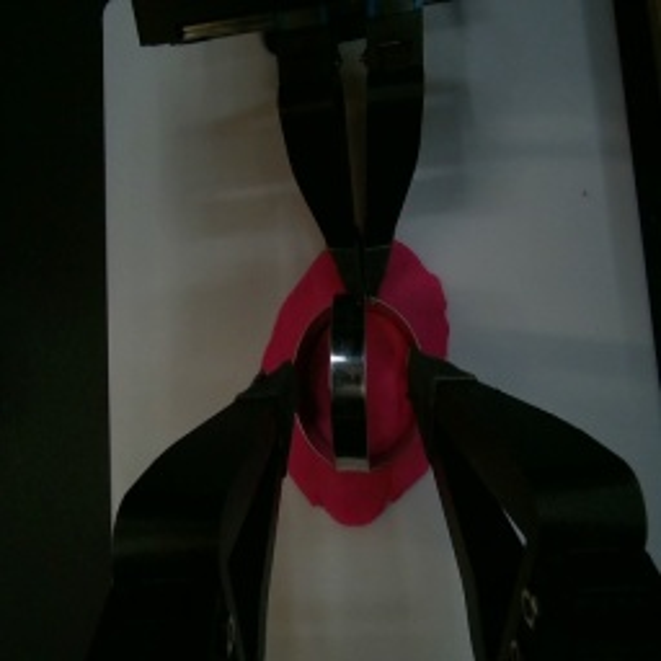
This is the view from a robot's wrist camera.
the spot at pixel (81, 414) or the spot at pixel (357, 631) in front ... The spot at pixel (357, 631)
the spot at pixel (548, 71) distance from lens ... 19.6 cm
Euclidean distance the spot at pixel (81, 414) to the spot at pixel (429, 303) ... 19.0 cm
